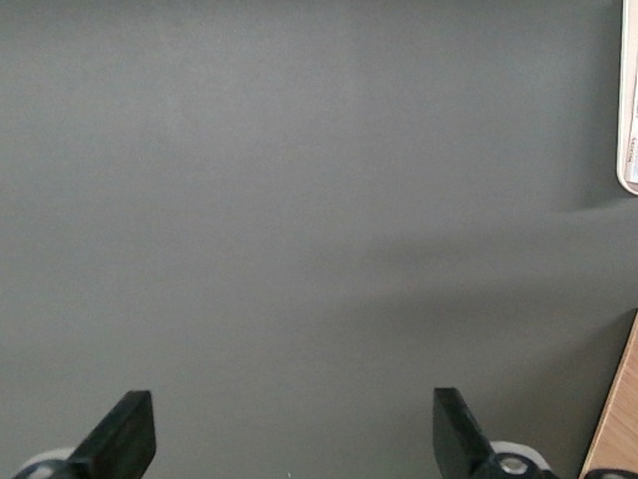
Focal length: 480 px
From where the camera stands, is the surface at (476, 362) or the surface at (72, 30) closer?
the surface at (72, 30)
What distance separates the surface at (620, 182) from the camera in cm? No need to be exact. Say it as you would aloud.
fifty-five centimetres
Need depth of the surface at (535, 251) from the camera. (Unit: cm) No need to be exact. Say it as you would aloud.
fifty-seven centimetres
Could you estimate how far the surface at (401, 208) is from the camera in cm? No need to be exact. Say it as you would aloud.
fifty-seven centimetres
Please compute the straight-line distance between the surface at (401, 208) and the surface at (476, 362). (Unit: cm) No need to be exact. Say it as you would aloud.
twenty-three centimetres
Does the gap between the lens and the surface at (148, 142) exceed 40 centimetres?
yes
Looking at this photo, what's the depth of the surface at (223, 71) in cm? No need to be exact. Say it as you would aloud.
fifty-three centimetres
